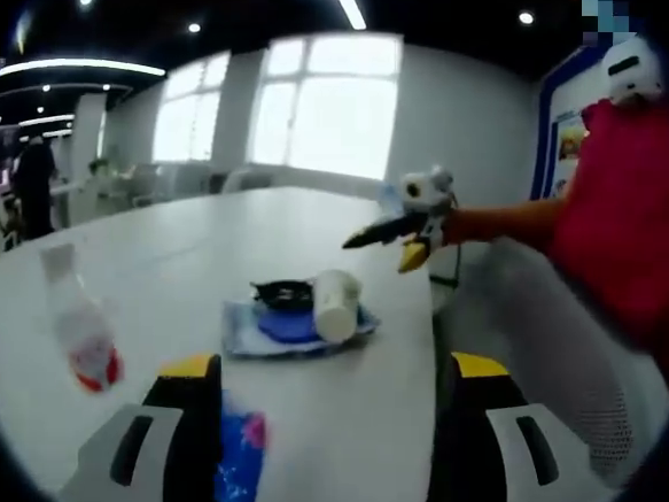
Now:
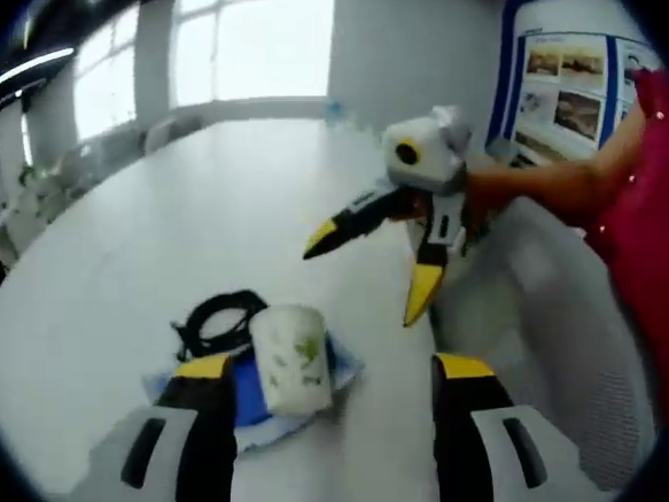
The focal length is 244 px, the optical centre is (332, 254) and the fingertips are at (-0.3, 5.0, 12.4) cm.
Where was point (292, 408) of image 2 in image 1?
[332, 319]
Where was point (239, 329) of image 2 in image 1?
[297, 299]
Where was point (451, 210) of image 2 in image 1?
[435, 222]
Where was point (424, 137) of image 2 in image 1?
[422, 179]
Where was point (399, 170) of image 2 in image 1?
[408, 201]
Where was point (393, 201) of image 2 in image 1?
[404, 224]
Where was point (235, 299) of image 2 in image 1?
[298, 284]
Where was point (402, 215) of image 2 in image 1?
[409, 232]
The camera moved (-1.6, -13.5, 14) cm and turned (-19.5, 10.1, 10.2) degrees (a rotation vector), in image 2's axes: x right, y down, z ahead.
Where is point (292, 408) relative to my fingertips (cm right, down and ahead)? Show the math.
Match in image 1: (332, 319)
Lens distortion: too large to triangulate
Depth by eye: about 15.5 cm
Right of the camera: about -3.0 cm
Down from the camera: about 11.5 cm
From the fingertips = (right, down, depth) - fingertips = (-3.0, 11.5, 15.5) - (-0.3, 5.0, 12.4) = (-2.7, 6.5, 3.1) cm
Would closing now pinch that exact spot? no
